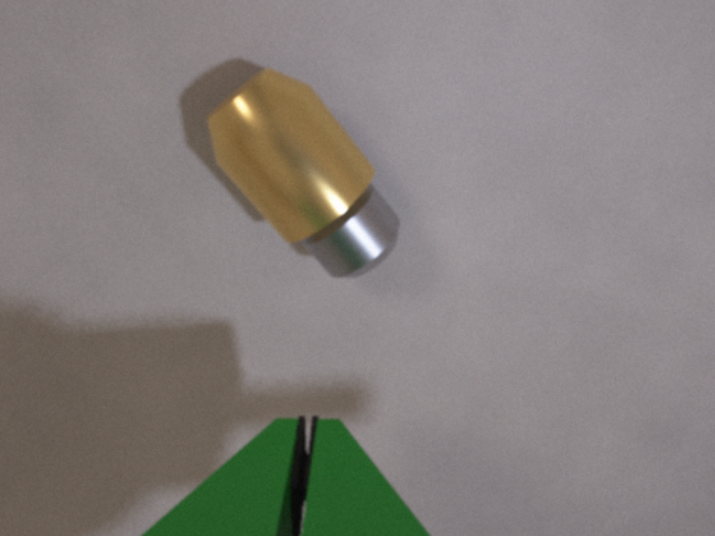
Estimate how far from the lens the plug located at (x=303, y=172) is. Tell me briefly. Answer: About 122 millimeters.
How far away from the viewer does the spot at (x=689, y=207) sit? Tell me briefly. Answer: 161 millimeters.
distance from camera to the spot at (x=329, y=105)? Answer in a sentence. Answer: It's 141 millimeters away.
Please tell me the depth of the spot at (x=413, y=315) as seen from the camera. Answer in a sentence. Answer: Its depth is about 160 millimeters.
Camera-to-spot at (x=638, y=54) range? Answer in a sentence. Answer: It's 147 millimeters away.
